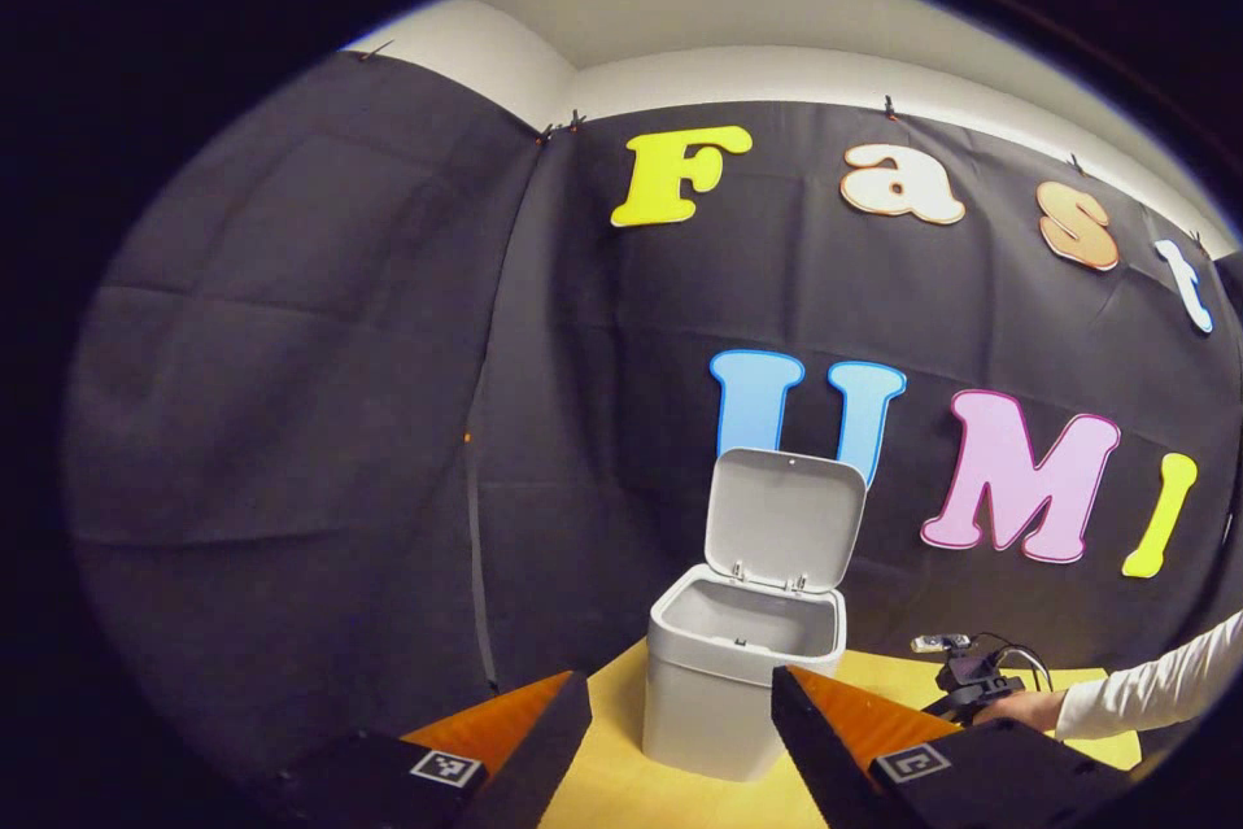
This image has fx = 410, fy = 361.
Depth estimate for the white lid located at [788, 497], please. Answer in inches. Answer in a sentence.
Measured from the camera, the white lid located at [788, 497] is 19.7 in away.
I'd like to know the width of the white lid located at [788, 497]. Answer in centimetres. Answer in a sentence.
To fit around the white lid located at [788, 497], the fingers should spread 19.4 cm.
